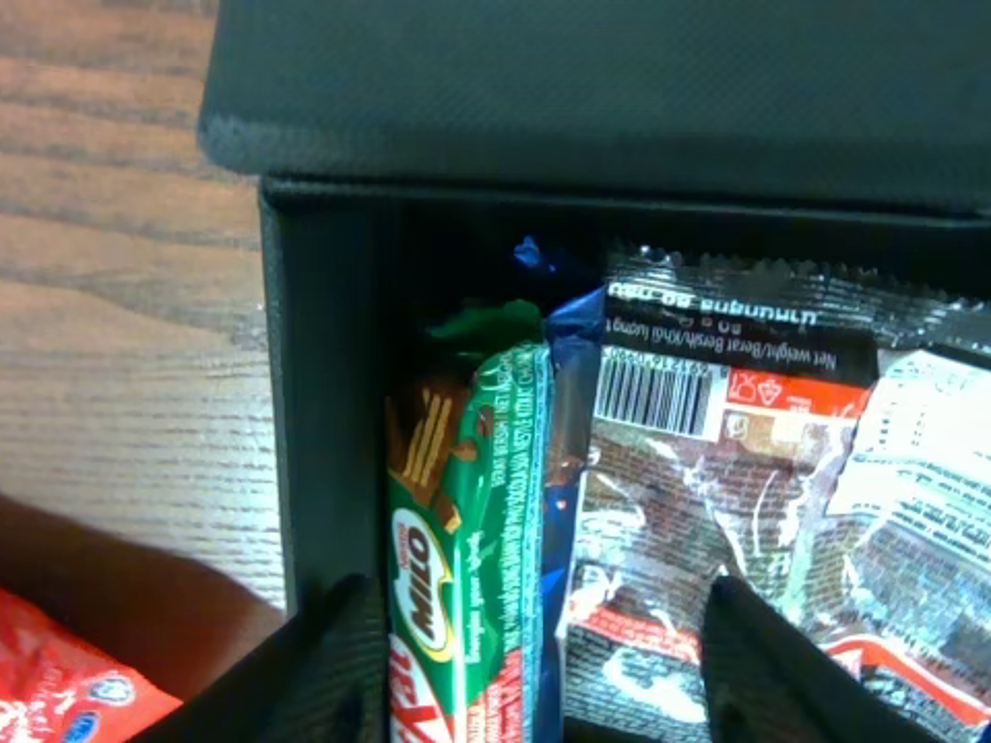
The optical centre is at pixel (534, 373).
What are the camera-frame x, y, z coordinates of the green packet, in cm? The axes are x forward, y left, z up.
(10.9, 1.1, -0.7)
